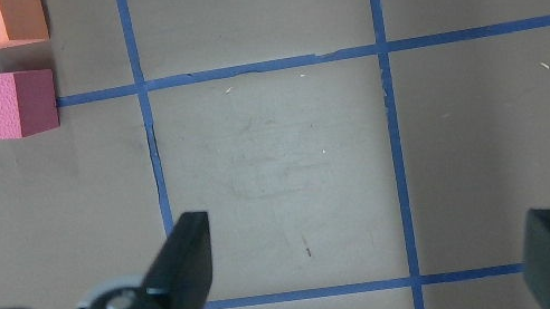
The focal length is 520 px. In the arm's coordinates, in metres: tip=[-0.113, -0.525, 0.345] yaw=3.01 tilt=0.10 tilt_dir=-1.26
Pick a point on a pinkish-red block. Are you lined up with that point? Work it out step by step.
Pinkish-red block: pixel (5, 106)
Where the gripper would land: (365, 92)
Error right in the picture ≈ -0.318 m
Error up in the picture ≈ -0.002 m
Picture right, in the arm's axes = (cos(yaw), sin(yaw)) = (cos(3.01), sin(3.01)) = (-0.991, 0.131)
Picture up, in the arm's axes = (-sin(yaw), cos(yaw)) = (-0.131, -0.991)
Move = error right × picture right + error up × picture up = -0.318 × (-0.991, 0.131) + (-0.002) × (-0.131, -0.991) = (0.315, -0.040) m
New position = tip + move = (-0.113, -0.525) + (0.315, -0.040) = (0.202, -0.565) m
Distance to move = √(0.315² + (-0.040)²) = 0.318 m
Lined up (within 0.02 m)? 0.318 ≥ 0.02, so no
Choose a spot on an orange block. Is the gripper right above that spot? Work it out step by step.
Orange block: pixel (2, 12)
Where the gripper would land: (365, 92)
Error right in the picture ≈ -0.313 m
Error up in the picture ≈ 0.081 m
Picture right, in the arm's axes = (cos(yaw), sin(yaw)) = (cos(3.01), sin(3.01)) = (-0.991, 0.131)
Picture up, in the arm's axes = (-sin(yaw), cos(yaw)) = (-0.131, -0.991)
Move = error right × picture right + error up × picture up = -0.313 × (-0.991, 0.131) + 0.081 × (-0.131, -0.991) = (0.300, -0.121) m
New position = tip + move = (-0.113, -0.525) + (0.300, -0.121) = (0.187, -0.646) m
Distance to move = √(0.300² + (-0.121)²) = 0.323 m
Lined up (within 0.02 m)? 0.323 ≥ 0.02, so no
